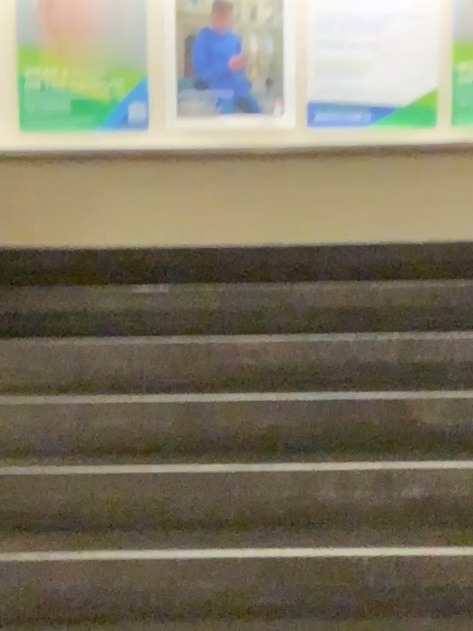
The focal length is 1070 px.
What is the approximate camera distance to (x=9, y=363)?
3439 millimetres

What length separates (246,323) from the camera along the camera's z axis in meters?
3.60

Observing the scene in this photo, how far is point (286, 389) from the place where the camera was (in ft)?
10.7

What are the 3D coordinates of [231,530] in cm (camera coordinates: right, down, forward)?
(-1, 55, 272)

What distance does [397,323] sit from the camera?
140 inches

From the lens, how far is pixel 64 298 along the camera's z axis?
3.70 meters

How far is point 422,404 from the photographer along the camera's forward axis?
9.92 ft

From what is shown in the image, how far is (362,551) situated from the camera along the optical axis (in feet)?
8.04

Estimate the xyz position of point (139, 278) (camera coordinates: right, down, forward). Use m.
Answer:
(-0.34, -0.13, 3.75)

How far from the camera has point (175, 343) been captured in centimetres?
353

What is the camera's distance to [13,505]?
2681 mm
